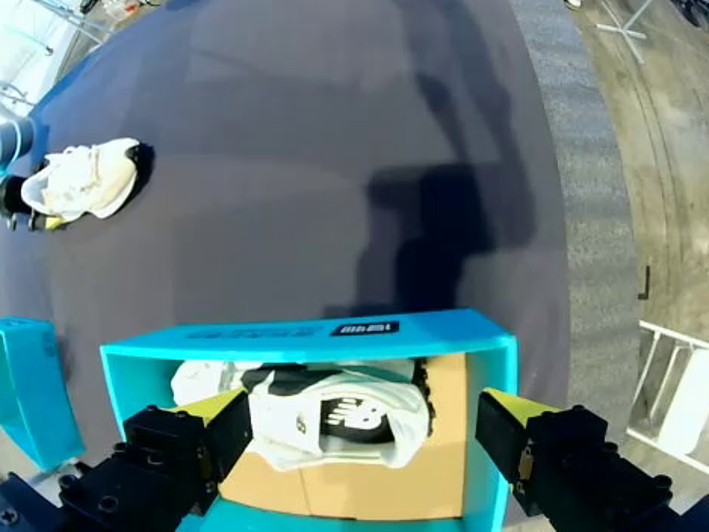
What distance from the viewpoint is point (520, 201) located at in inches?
12.44

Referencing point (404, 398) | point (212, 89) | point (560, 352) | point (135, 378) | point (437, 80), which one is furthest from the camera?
point (212, 89)

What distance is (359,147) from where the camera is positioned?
343 mm

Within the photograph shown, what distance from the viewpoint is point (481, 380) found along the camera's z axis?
256mm

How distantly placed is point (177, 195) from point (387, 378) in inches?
13.80

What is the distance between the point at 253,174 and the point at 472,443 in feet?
1.309

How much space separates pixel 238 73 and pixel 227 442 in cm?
45.0

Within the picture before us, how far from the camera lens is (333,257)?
346 mm

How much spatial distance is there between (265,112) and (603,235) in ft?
1.465

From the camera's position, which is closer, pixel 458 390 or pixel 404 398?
pixel 404 398

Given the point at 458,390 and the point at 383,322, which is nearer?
the point at 383,322

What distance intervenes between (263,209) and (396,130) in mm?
177

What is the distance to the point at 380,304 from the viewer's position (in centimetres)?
33.8

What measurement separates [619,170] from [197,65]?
2.040ft

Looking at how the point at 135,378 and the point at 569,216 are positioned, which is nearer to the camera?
the point at 135,378

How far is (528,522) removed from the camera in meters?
0.296

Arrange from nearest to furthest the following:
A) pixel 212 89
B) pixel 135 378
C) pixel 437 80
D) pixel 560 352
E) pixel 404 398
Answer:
pixel 404 398 → pixel 135 378 → pixel 560 352 → pixel 437 80 → pixel 212 89

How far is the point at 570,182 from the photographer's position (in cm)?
30.7

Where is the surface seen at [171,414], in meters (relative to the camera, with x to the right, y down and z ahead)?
(-0.056, 0.045, 0.078)

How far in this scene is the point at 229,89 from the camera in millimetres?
371

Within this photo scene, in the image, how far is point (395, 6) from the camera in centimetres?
33.8

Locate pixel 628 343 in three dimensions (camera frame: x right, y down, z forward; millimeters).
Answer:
(351, 98, 290)

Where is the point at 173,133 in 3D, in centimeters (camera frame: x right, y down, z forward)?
(-26.6, -19.4, 38.4)
